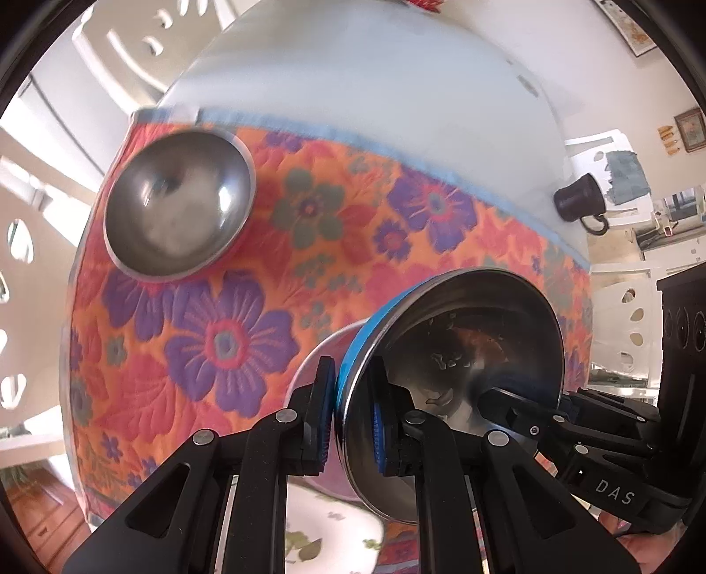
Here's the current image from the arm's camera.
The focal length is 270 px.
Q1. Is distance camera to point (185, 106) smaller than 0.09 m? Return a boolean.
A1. false

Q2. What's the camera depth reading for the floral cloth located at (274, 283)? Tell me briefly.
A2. Depth: 0.21 m.

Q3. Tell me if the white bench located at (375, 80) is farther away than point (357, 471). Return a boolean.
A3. true

